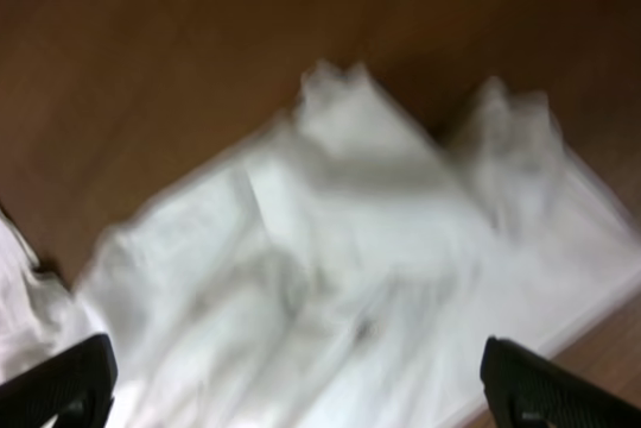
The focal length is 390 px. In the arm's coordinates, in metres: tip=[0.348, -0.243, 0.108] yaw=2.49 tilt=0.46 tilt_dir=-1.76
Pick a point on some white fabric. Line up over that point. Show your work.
White fabric: pixel (305, 285)
Spot straight below the gripper: (354, 272)
Offset right in the picture ≈ -0.027 m
Offset up in the picture ≈ -0.008 m
Picture right, in the arm's axes = (cos(yaw), sin(yaw)) = (cos(2.49), sin(2.49)) = (-0.795, 0.606)
Picture up, in the arm's axes = (-sin(yaw), cos(yaw)) = (-0.606, -0.795)
Move = offset right * picture right + offset up * picture up = -0.027 * (-0.795, 0.606) + (-0.008) * (-0.606, -0.795) = (0.026, -0.010) m
Target = tip + move = (0.348, -0.243) + (0.026, -0.010) = (0.374, -0.253) m
Distance to move = sqrt(0.026^2 + (-0.010)^2) = 0.028 m
Lined up before the move (within 0.02 m)? 0.028 >= 0.02, so no
